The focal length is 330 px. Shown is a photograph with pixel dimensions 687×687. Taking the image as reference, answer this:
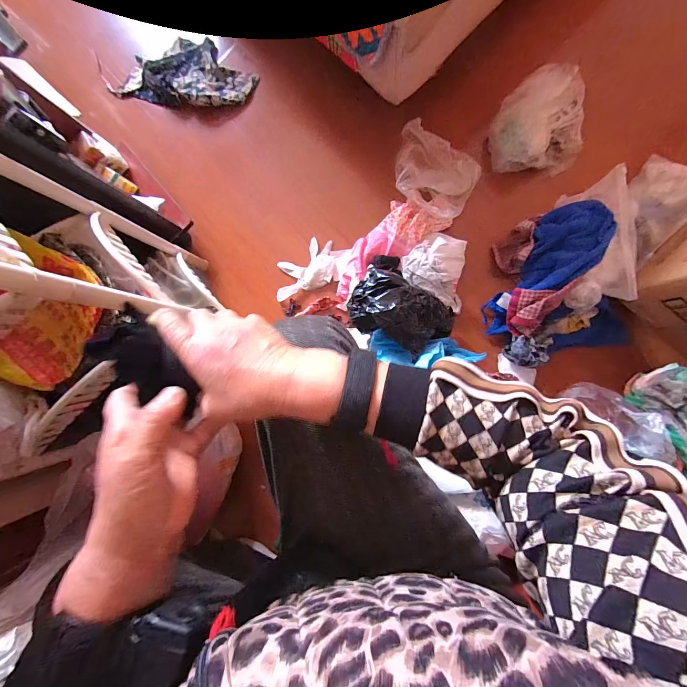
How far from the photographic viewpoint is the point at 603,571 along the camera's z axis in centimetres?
15.8

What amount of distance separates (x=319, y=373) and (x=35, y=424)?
19.28 inches

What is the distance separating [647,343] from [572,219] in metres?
0.31

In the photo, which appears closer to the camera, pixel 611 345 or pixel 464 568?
pixel 464 568

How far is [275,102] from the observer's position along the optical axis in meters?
0.82

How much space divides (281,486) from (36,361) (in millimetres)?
404

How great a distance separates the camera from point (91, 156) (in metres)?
0.69

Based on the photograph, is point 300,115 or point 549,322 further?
point 300,115

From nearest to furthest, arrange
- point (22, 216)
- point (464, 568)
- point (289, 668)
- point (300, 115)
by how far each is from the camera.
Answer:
point (289, 668) < point (464, 568) < point (22, 216) < point (300, 115)

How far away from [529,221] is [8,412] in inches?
37.23

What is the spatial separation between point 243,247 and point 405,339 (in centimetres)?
48.9

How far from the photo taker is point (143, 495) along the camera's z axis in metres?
0.21

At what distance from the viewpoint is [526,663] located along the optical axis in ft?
0.38

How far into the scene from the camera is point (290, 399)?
0.25m

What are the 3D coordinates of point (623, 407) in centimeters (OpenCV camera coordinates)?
(54.2, 12.5, 63.1)

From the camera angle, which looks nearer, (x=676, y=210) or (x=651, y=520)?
(x=651, y=520)

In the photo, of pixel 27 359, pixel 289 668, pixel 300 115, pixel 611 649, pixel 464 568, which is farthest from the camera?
pixel 300 115

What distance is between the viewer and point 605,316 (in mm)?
677

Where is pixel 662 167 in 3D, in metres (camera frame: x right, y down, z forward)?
(0.660, -0.365, 0.674)

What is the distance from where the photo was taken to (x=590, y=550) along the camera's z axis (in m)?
0.17

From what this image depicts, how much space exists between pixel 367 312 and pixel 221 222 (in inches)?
18.61

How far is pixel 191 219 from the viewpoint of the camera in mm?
780

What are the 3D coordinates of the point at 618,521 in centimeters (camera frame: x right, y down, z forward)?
(14.6, 9.4, 17.2)
